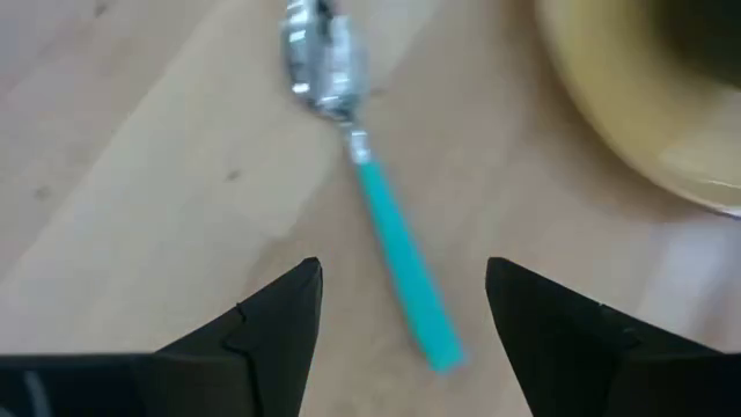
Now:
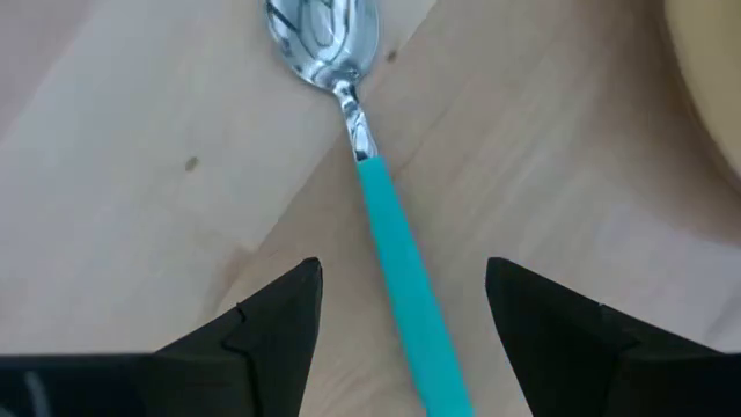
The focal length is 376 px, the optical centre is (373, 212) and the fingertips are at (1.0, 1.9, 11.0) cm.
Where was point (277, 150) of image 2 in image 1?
[296, 162]
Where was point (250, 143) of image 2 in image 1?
[276, 158]
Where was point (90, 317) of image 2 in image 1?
[155, 298]
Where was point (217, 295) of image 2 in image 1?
[256, 274]
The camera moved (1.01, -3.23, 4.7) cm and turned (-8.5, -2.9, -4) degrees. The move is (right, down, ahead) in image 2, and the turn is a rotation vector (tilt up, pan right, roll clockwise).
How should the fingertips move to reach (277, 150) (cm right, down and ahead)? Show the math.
Same point in image 1: (296, 162)
Lens distortion: small
Corrected for the turn = (296, 162) rotated by (8.5, 2.9, 4) degrees = (319, 100)
Shift in y = 100 - 150 = -50 px
Pixels from centre = 100 - 212 = -112 px
Depth = (focal length · move down - pixels from centre · move ahead) / shift = (376 · (-3.23) - (-112) · 4.7) / (-50) = (-1214.48 - (-526.4)) / (-50) = -688.08 / (-50) = 13.8 cm
Right of the camera = (x - centre x) · depth / focal length = (277 - 373) · 13.8 / 376 = -3.5 cm
Down from the camera = (y - centre y) · depth / focal length = (150 - 212) · 13.8 / 376 = -2.3 cm
Offset = (right, down, depth) - fingertips = (-3.5, -2.3, 13.8) - (1.0, 1.9, 11.0) = (-4.5, -4.2, 2.8) cm
Between the fingers? no
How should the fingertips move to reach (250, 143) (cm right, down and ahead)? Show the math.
Same point in image 1: (276, 158)
Lens distortion: small
Corrected for the turn = (276, 158) rotated by (8.5, 2.9, 4) degrees = (299, 94)
Shift in x = 299 - 250 = 49 px
Pixels from centre = 299 - 373 = -74 px
Depth = (focal length · move right - pixels from centre · move ahead) / shift = (376 · 1.01 - (-74) · 4.7) / 49 = (379.76 - (-347.8)) / 49 = 727.56 / 49 = 14.8 cm
Right of the camera = (x - centre x) · depth / focal length = (250 - 373) · 14.8 / 376 = -4.8 cm
Down from the camera = (y - centre y) · depth / focal length = (143 - 212) · 14.8 / 376 = -2.7 cm
Offset = (right, down, depth) - fingertips = (-4.8, -2.7, 14.8) - (1.0, 1.9, 11.0) = (-5.8, -4.6, 3.8) cm
Between the fingers? no
